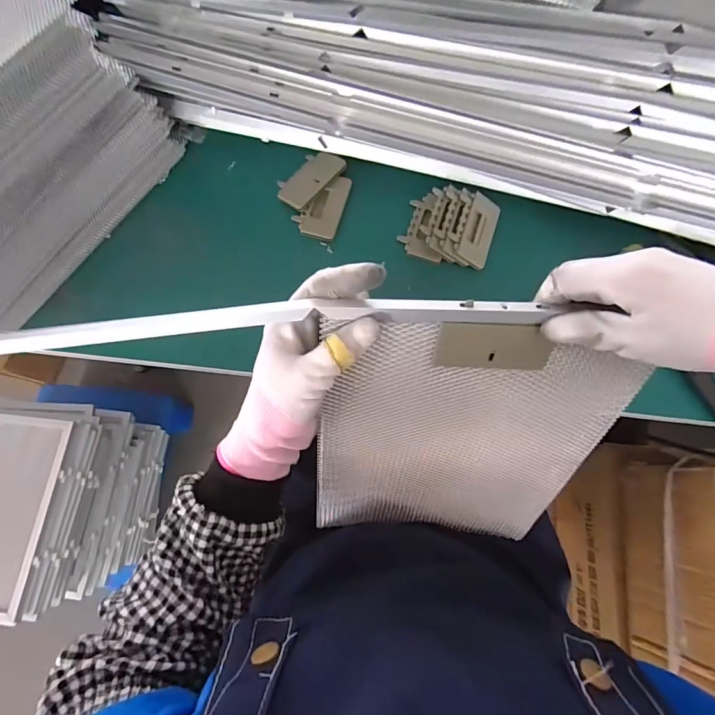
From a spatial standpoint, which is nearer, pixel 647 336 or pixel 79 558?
pixel 647 336

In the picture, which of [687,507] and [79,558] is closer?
[687,507]

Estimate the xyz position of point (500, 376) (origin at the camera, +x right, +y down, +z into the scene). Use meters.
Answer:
(0.135, 0.017, 0.389)

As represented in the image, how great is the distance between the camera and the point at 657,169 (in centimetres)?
44.1

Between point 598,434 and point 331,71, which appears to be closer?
point 598,434

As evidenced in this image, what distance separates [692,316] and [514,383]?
6.71 inches

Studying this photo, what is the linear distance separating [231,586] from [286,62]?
529 mm

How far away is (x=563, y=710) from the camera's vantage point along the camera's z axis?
0.20 m

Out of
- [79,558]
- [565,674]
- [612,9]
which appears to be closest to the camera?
[565,674]

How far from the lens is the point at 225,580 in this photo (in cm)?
31.9

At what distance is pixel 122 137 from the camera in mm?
451

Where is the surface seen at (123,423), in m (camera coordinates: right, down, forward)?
(-0.449, 0.126, 0.791)

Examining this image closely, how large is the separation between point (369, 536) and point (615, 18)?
0.65m

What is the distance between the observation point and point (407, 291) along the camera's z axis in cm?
48.9

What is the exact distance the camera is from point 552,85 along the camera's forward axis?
1.527 feet

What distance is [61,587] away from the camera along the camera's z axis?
0.65m

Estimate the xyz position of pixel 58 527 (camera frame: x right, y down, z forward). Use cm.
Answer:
(-45.1, 25.6, 62.4)

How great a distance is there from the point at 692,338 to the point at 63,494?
0.78 m

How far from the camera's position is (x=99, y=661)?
0.28m

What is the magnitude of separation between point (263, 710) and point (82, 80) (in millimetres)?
514

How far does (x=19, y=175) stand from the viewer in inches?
15.25

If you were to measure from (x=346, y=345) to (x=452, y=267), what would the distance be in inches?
10.62

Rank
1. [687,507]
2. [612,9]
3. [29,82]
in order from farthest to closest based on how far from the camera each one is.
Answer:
1. [687,507]
2. [612,9]
3. [29,82]
